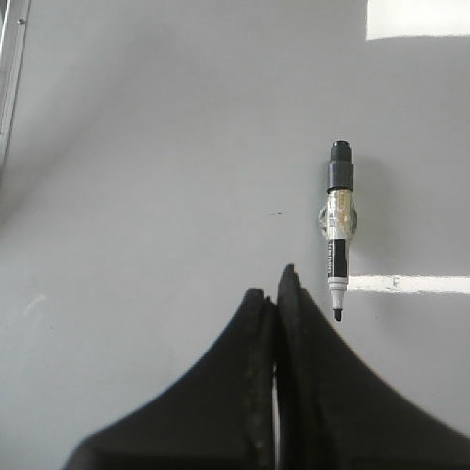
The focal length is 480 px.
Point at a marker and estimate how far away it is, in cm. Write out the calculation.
Location: (338, 219)
Edge pixels: (338, 141), (338, 320)
Size in the image = 320 - 141 = 179 px
True size ~ 13.6 cm
Distance = focal length * true size / size in the image = 480 * 13.6 / 179 = 36.5 cm
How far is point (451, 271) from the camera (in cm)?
37.0
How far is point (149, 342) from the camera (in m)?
0.369
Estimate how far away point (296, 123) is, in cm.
39.9
